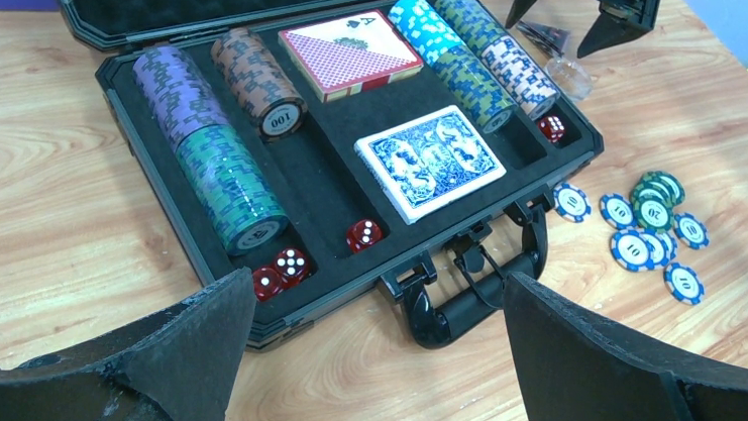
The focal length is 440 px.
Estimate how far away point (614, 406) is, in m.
0.08
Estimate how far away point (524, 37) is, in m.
0.50
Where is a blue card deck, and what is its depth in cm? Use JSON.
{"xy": [432, 162], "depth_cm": 29.5}
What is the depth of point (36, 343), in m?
0.24
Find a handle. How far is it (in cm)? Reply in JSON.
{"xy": [441, 323], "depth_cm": 28.4}
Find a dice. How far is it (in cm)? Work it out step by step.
Position in the image: (363, 235)
Edges: (348, 244), (377, 225)
Apparent size = √((377 - 348)² + (244 - 225)²) = 35 px
Actual size ≈ 2.1 cm
Depth = focal length × actual size / apparent size = 440 × 2.1 / 35 = 26.4 cm
